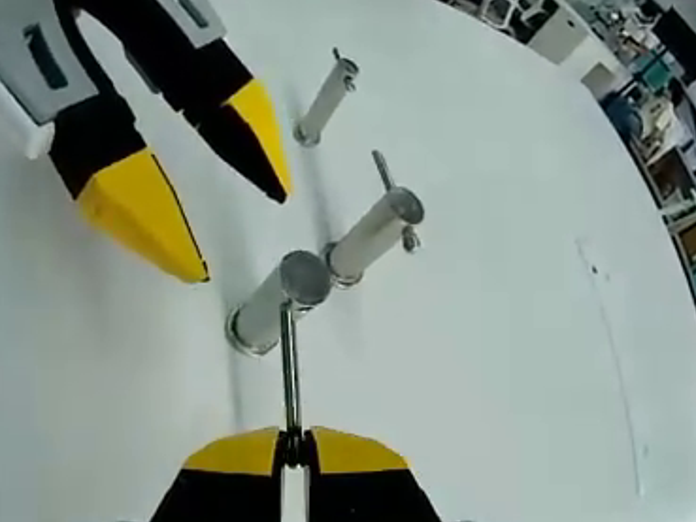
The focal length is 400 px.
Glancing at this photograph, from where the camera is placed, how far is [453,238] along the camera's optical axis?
27.2 cm

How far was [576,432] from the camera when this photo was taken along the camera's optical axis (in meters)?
0.261

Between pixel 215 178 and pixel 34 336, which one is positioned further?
pixel 215 178

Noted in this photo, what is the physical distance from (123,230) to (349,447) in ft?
0.282

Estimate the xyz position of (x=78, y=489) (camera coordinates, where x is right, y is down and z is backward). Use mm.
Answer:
(-100, 92, -110)

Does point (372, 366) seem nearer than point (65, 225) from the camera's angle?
No

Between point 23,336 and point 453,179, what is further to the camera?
point 453,179

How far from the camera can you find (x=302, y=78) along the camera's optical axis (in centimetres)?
27.6

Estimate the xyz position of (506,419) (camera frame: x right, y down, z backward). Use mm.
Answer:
(105, 100, -229)

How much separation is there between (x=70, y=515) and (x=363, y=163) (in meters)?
0.256

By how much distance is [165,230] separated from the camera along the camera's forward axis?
10.5cm

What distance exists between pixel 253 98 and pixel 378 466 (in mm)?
128

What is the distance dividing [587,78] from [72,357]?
3.976 metres

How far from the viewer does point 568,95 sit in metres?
0.665

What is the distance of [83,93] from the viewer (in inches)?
3.43

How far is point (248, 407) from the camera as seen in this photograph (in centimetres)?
16.0

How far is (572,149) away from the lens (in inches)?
19.97

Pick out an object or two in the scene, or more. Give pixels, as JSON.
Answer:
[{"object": "cotter pin", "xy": [287, 360]}]
